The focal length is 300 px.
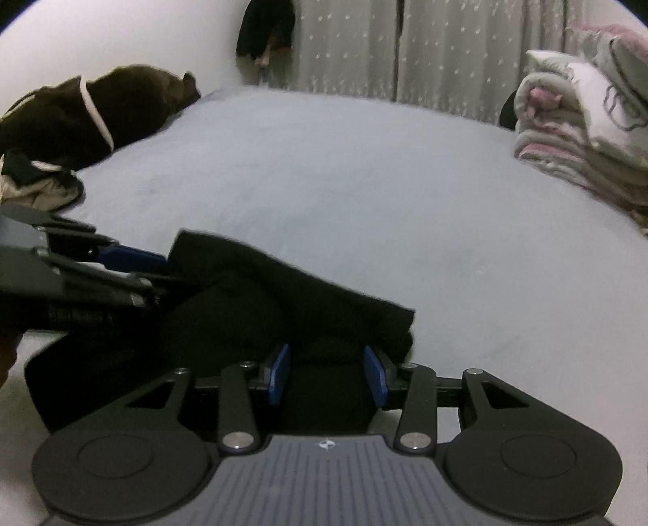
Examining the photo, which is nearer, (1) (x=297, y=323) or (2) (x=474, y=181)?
(1) (x=297, y=323)

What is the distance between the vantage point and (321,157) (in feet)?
1.565

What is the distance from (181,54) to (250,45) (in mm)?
619

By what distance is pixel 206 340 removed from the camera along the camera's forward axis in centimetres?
15.1

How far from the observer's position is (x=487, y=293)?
0.227 m

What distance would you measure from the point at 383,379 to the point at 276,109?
1.006m

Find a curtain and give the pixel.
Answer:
[405,48]

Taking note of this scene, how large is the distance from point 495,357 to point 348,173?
328 mm

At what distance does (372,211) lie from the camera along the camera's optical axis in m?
0.329

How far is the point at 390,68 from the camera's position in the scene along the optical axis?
1808 millimetres

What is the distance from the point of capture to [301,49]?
1.948m

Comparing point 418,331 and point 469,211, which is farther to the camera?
point 469,211

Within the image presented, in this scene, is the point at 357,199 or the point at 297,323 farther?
the point at 357,199

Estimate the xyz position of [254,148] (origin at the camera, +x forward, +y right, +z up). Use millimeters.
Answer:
(520, -138, 247)

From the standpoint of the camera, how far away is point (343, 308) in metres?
0.152

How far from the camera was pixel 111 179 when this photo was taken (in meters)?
0.446

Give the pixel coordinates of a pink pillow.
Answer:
(582, 121)

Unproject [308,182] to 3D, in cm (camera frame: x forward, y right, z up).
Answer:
(38.9, -2.6, 13.1)

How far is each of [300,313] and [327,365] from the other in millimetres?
29
